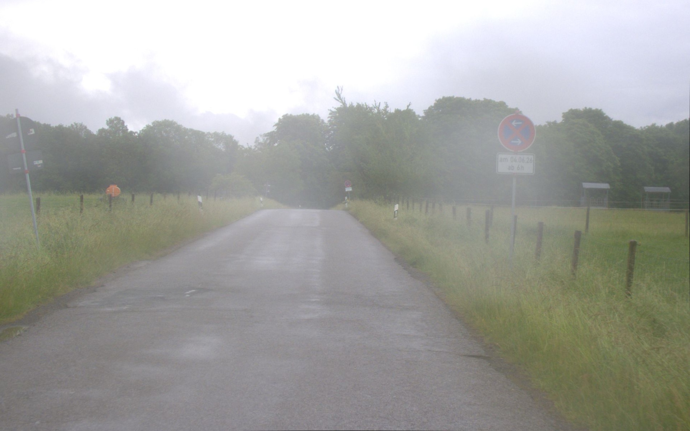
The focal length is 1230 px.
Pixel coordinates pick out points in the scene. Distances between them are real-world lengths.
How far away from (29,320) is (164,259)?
34.3 feet

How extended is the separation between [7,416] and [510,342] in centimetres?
649

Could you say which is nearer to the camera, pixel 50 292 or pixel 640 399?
pixel 640 399

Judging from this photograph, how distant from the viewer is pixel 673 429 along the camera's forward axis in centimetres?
665

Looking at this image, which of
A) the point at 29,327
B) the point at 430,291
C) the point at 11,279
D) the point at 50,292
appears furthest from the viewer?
the point at 430,291

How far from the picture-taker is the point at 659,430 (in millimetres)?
7597

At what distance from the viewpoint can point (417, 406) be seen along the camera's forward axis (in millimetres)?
8901

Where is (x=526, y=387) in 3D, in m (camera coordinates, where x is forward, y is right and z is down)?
(10.50, 1.57, 1.49)

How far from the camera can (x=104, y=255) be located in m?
21.2

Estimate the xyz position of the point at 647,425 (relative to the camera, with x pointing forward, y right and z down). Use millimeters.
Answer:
(7889, 1952, 1363)

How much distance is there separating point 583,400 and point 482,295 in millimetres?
6742

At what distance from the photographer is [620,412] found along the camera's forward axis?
28.4 ft

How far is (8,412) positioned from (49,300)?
757 centimetres

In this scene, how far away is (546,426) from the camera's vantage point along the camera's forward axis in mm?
8593

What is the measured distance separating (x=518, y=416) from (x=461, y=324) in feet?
19.5

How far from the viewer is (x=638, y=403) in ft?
28.1

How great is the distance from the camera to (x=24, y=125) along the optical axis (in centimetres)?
2124

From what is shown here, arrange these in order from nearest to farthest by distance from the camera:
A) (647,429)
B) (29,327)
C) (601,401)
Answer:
(647,429) → (601,401) → (29,327)

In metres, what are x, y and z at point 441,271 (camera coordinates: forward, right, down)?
(23.32, 1.87, 1.13)

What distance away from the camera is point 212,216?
38488mm

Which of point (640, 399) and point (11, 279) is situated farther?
point (11, 279)

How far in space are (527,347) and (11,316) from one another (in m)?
5.84

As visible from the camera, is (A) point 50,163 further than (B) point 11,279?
Yes
